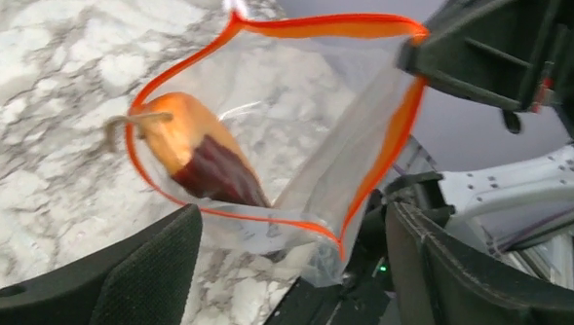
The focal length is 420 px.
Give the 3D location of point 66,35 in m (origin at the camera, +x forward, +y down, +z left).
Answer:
(0.500, -0.147, 0.253)

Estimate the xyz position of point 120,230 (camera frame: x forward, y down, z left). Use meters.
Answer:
(0.428, 0.067, 0.163)

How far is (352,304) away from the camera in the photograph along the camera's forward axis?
54.9 centimetres

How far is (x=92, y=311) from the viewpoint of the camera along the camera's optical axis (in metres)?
0.075

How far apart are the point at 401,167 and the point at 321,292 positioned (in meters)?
0.338

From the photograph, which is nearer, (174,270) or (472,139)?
(174,270)

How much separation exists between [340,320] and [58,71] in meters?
0.436

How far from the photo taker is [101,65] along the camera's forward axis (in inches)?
20.00

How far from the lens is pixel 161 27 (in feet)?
1.951

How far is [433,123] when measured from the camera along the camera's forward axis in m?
0.823

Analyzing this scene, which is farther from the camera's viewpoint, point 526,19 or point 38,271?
point 38,271

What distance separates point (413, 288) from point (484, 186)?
1.508ft

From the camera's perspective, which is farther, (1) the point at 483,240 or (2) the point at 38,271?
(1) the point at 483,240

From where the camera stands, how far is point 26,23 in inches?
18.79

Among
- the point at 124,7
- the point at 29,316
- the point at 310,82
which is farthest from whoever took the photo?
the point at 310,82

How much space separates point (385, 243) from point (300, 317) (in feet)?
0.546

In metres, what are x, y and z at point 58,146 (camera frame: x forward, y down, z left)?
(0.433, -0.016, 0.226)

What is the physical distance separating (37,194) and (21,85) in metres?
0.122

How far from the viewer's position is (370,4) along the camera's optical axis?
0.759 meters

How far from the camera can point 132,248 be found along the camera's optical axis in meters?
0.102

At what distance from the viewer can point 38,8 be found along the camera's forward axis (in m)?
0.496

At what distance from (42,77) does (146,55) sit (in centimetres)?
13.2

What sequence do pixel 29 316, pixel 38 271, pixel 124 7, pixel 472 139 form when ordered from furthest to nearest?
pixel 472 139 > pixel 124 7 > pixel 38 271 > pixel 29 316
